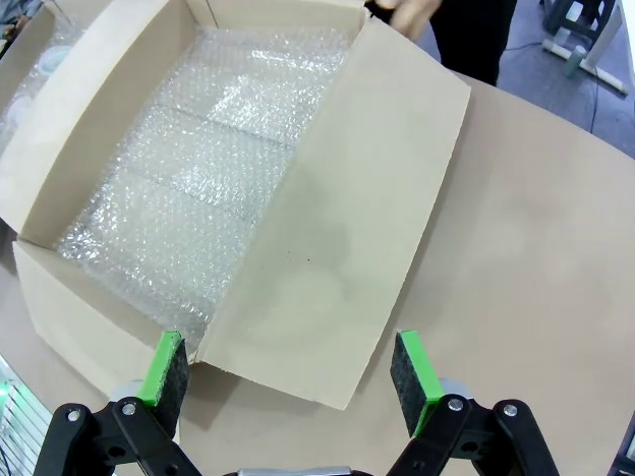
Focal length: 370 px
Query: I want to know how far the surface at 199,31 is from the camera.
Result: About 0.420 m.
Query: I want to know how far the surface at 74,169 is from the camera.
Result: About 0.361 m.
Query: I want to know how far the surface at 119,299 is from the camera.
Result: About 0.338 m.
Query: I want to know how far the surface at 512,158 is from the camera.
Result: About 0.351 m.
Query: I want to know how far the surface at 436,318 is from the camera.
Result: About 0.319 m.
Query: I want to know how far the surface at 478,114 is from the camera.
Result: About 0.370 m.
